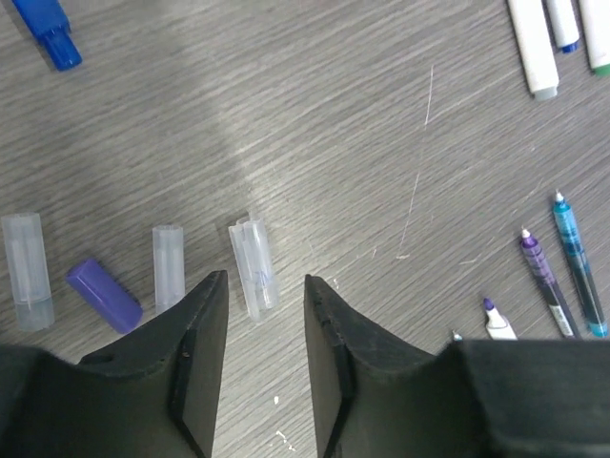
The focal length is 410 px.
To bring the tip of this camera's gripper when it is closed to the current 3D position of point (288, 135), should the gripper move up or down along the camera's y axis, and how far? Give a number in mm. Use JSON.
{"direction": "up", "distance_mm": 59}

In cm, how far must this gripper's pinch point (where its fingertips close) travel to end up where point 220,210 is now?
3.9

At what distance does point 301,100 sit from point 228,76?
0.03 meters

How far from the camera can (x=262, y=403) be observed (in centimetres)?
19.4

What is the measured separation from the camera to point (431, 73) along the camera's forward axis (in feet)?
0.67

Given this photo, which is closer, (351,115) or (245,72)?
(245,72)

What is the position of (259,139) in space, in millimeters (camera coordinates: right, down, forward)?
(-19, -37, 171)

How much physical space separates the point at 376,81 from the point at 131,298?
0.14 meters

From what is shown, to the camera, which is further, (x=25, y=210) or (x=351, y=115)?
(x=351, y=115)

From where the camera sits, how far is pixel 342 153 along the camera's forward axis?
0.19 m

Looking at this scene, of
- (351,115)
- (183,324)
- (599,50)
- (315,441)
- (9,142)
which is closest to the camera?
(183,324)

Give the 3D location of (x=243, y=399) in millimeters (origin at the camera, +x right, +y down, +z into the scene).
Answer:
(-29, 79, 189)

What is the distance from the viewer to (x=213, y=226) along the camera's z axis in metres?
0.17

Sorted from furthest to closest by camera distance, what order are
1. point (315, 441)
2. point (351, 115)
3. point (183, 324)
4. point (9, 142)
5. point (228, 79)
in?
point (315, 441)
point (351, 115)
point (228, 79)
point (9, 142)
point (183, 324)

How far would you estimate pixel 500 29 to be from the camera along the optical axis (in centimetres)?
22.0

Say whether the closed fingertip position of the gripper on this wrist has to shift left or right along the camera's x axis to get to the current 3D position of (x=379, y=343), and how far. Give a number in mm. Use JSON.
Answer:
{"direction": "right", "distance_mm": 29}

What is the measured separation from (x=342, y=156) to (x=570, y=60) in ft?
0.53

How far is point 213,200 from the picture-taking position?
16.7cm

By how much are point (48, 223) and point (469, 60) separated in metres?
0.21

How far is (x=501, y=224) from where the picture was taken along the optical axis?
0.25 metres

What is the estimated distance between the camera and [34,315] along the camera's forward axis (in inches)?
5.32

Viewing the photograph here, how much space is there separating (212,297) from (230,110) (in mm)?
84

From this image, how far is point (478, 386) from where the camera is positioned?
34mm

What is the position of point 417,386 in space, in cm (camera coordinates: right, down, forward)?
(1.2, 1.7, 4.6)

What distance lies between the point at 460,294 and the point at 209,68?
0.18 meters

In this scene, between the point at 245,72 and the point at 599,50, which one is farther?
the point at 599,50

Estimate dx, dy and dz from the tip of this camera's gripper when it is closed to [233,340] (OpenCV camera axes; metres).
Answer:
(-0.018, 0.031, 0.033)
